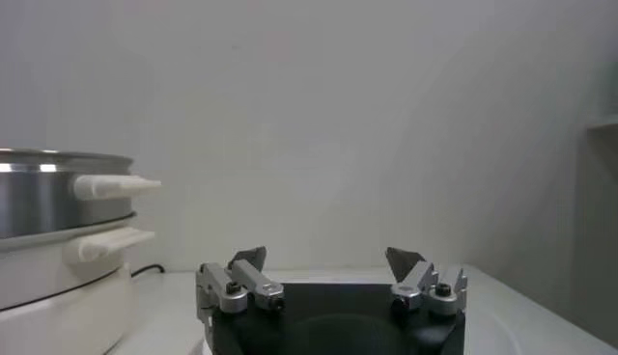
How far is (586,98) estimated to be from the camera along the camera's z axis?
651 mm

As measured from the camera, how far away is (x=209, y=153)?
2.184ft

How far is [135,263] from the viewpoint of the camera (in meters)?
0.674

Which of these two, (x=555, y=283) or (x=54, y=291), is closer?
(x=54, y=291)

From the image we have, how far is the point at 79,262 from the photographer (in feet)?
1.005

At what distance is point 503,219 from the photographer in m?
0.665

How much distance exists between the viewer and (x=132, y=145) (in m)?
0.667

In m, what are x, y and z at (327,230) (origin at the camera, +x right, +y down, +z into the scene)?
(0.032, 0.102, 0.668)

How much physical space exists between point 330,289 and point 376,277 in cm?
45.9

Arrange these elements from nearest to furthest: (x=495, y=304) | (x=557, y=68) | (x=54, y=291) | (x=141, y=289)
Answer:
(x=54, y=291) → (x=495, y=304) → (x=141, y=289) → (x=557, y=68)

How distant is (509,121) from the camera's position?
2.148ft

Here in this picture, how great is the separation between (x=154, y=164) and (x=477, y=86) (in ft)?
2.254

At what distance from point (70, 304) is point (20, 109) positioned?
593 millimetres

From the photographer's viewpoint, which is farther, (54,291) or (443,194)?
(443,194)

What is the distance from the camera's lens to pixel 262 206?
0.668m

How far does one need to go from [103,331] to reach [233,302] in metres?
0.291

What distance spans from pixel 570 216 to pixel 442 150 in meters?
0.304

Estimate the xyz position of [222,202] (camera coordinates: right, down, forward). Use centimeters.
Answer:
(-18.8, 4.4, 66.9)

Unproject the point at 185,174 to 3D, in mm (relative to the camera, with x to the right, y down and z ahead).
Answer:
(-265, -15, 668)

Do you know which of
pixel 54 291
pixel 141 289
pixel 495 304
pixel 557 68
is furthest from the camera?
pixel 557 68

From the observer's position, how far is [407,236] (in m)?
0.668

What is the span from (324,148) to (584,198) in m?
0.551

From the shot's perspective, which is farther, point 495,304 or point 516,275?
point 516,275
